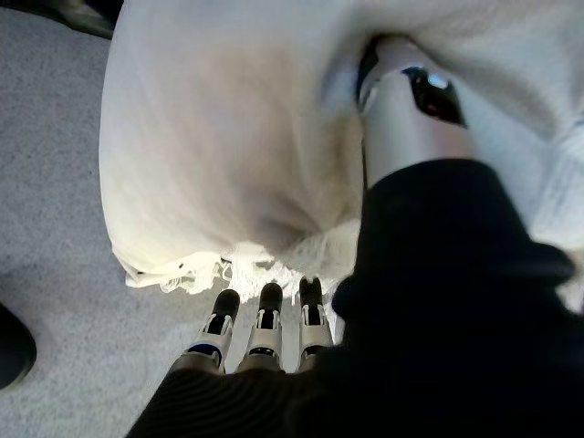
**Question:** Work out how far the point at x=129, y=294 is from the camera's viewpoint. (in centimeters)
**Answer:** Estimated at 28.7cm.

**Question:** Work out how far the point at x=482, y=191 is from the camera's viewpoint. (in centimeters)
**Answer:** Estimated at 5.7cm.

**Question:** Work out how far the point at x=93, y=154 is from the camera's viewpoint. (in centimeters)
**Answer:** Estimated at 29.1cm.

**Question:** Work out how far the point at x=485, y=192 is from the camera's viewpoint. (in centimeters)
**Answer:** Estimated at 5.6cm.

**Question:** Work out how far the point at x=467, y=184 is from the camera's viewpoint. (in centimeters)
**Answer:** Estimated at 5.7cm.

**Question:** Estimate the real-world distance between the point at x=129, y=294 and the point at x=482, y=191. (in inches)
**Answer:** It's about 12.4in.

